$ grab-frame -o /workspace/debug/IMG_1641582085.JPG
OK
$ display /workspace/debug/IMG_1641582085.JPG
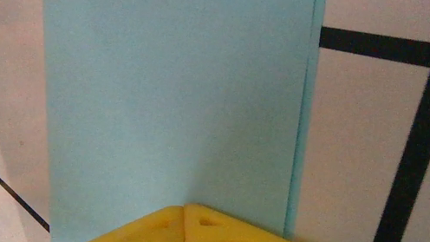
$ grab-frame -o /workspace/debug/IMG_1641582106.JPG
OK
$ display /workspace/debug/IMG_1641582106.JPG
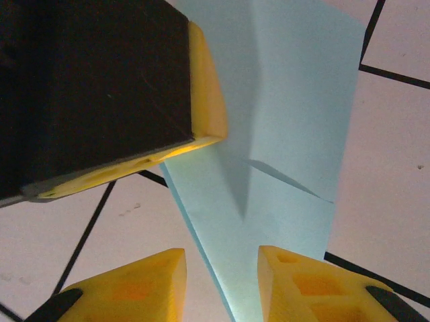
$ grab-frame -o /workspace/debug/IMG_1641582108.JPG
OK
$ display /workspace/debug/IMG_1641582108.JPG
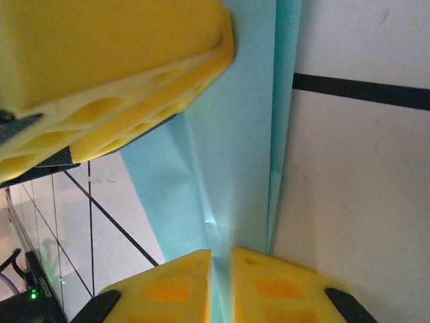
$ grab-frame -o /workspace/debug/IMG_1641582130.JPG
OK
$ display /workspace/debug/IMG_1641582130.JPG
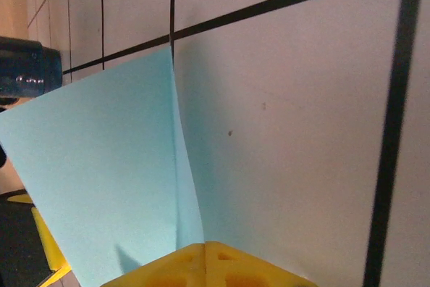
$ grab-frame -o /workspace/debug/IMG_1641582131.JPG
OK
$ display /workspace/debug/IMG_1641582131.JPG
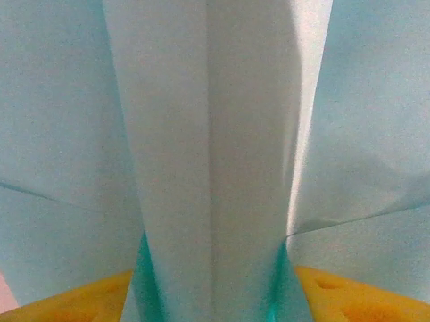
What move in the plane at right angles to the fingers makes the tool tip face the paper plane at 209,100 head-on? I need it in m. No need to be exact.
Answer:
left by 0.00, up by 0.05
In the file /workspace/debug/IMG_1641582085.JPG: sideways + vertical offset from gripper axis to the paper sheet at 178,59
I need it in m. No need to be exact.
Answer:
left by 0.00, up by 0.04
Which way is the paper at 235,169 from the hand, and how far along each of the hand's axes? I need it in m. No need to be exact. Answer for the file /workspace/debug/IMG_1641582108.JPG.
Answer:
right by 0.00, up by 0.03, forward by 0.01
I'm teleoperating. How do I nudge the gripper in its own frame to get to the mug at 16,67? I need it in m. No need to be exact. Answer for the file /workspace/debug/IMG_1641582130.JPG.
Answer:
left by 0.19, up by 0.02, forward by 0.24
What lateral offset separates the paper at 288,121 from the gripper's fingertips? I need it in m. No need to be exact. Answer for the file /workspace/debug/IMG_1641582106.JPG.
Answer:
right by 0.04
